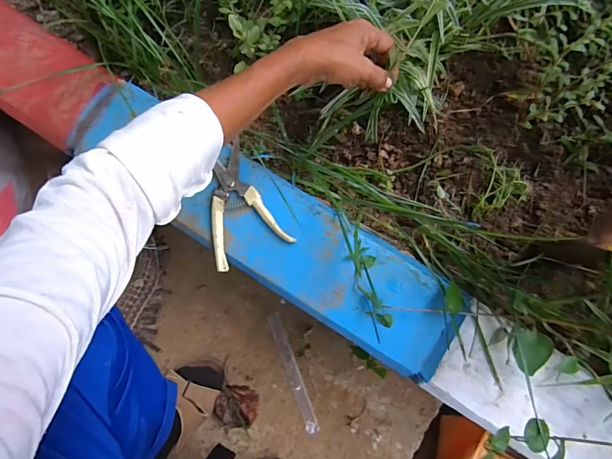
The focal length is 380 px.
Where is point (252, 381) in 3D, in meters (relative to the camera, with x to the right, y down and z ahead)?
(-0.099, 0.283, 0.714)

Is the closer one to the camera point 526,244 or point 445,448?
point 526,244

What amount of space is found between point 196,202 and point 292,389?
39.6 centimetres

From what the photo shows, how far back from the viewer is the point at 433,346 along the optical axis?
49.7 cm

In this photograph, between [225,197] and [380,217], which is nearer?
[225,197]

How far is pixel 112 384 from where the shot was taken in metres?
0.42

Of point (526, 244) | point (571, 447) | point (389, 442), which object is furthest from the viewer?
point (389, 442)

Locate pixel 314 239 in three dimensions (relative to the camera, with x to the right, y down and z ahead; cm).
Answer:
(1.2, 1.3, 51.6)

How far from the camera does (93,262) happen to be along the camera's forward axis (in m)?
0.23

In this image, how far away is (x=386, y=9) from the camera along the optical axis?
0.57 m

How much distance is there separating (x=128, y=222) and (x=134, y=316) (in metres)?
0.54

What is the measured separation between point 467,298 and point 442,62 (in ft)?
1.25

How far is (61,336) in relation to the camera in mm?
201

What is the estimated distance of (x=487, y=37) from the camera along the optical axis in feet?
2.04

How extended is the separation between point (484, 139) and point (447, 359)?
0.35 m

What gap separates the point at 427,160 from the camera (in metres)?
0.61

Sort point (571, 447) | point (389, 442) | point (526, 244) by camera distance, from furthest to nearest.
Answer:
point (389, 442) → point (526, 244) → point (571, 447)

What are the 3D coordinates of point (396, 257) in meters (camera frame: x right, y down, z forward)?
(0.122, 0.038, 0.519)

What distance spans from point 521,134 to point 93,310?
630 mm

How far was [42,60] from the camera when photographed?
1.861 feet

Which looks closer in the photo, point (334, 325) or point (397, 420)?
point (334, 325)

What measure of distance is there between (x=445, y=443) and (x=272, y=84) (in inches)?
28.15

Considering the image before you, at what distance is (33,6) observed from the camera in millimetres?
674
